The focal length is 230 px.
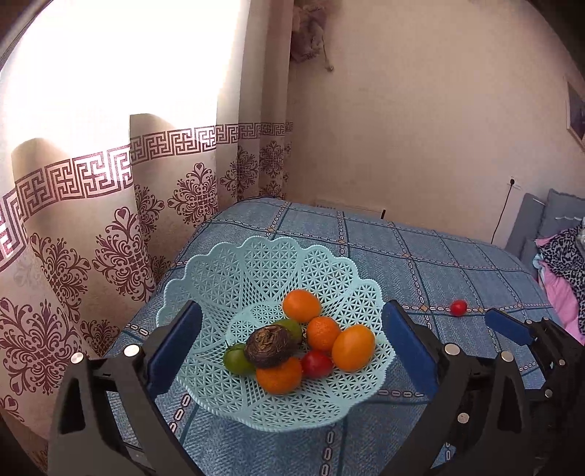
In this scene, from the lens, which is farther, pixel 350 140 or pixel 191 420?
pixel 350 140

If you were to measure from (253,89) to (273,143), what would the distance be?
0.912ft

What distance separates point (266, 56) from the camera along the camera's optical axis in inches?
22.90

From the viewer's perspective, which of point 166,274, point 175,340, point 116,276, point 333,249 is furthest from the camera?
point 333,249

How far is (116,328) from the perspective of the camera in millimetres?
281

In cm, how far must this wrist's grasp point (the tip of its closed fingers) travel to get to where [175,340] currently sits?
7.1

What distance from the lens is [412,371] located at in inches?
2.80

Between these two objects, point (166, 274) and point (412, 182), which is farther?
point (412, 182)

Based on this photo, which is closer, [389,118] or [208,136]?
[208,136]

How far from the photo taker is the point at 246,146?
0.62 m

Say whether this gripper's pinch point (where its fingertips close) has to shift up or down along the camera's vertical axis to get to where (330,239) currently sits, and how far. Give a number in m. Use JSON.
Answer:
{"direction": "up", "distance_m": 0.037}

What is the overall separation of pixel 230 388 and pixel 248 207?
38.3 cm

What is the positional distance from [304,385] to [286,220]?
322 millimetres

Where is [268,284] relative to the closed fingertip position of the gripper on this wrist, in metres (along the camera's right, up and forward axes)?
(-0.027, -0.020, 0.144)

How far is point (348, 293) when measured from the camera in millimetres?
249

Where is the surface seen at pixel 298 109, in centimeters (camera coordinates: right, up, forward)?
(4.6, 69.5, 105.8)

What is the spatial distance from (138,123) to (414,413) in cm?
54.5

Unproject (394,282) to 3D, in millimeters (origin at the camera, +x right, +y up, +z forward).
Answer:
(160, -64, 314)

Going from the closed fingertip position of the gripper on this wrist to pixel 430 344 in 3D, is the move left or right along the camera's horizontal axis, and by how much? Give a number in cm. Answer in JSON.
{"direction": "right", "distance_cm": 5.7}

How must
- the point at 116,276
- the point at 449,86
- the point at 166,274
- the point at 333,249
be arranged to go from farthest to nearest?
the point at 449,86 > the point at 333,249 > the point at 166,274 > the point at 116,276

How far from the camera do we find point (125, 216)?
212 millimetres

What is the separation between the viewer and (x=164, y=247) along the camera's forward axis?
0.43 metres

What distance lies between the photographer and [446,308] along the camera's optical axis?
26.9 cm

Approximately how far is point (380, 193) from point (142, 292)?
124.1 cm

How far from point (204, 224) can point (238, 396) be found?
322 mm

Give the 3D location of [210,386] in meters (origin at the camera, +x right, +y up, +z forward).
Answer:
(-0.063, -0.115, 0.142)

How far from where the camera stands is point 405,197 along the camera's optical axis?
1.18m
